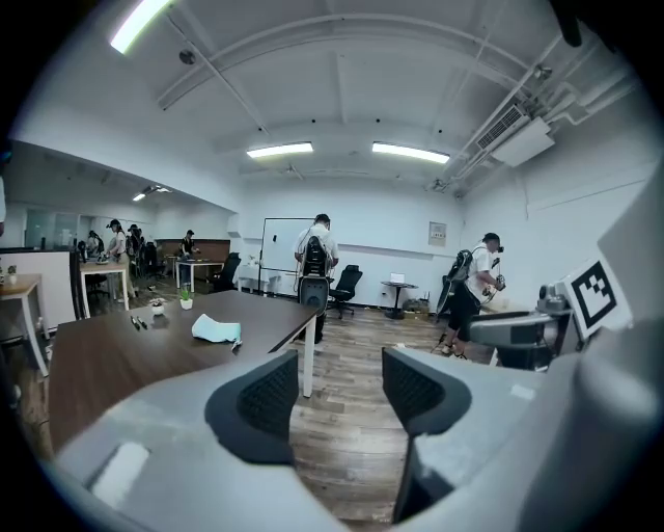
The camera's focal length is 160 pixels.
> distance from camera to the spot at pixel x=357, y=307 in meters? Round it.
3.5 meters
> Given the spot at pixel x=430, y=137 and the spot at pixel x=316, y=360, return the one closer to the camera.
the spot at pixel x=316, y=360
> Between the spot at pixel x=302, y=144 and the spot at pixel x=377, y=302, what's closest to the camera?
the spot at pixel x=302, y=144
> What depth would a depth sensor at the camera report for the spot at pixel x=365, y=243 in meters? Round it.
3.4 meters
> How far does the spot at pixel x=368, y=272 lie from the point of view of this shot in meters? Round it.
3.4 meters
